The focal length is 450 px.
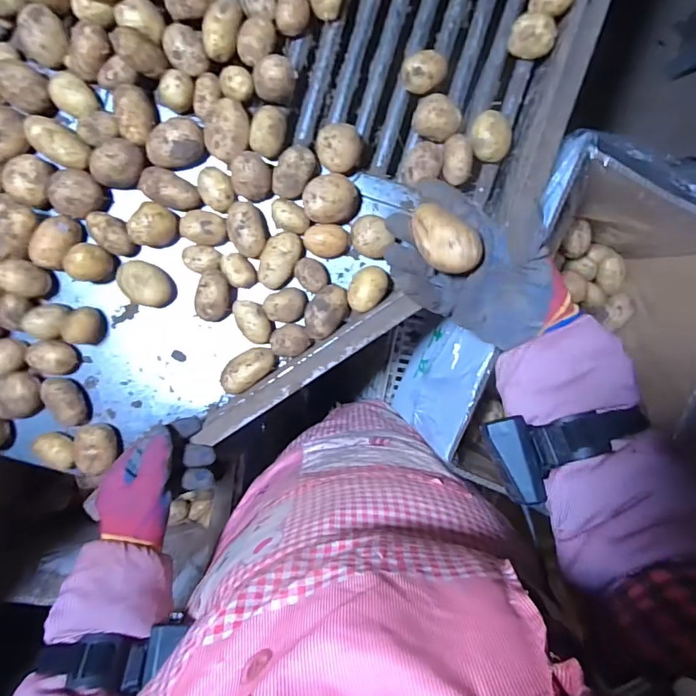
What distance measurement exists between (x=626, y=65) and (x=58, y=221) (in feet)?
5.761

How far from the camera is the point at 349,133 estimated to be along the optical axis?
468 millimetres

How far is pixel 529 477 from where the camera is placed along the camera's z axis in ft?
1.163

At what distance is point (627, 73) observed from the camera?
1459 mm

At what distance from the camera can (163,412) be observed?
527 millimetres

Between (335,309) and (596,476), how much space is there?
11.36 inches

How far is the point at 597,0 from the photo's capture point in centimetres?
45.7

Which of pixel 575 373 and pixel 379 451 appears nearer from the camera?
pixel 575 373

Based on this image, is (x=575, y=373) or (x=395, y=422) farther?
(x=395, y=422)

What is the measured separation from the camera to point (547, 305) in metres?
0.357

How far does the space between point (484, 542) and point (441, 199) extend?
0.971 feet

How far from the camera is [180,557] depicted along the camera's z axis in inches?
29.87

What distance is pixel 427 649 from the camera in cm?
18.5

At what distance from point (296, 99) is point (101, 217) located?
25.3 centimetres

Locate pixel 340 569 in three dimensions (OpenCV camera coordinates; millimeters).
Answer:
(-4, 124, 249)

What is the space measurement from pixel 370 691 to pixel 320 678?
2.1cm

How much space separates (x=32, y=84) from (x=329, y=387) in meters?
0.865

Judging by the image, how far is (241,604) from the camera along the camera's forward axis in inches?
9.63

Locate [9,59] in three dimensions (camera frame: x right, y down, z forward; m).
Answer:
(-0.338, -0.288, 0.446)

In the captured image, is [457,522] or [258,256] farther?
[258,256]

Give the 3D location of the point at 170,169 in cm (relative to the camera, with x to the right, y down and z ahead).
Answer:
(-19.1, -19.2, 48.1)

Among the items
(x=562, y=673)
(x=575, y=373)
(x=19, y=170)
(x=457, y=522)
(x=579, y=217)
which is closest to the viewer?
(x=562, y=673)

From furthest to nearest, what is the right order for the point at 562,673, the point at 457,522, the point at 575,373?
the point at 457,522, the point at 575,373, the point at 562,673
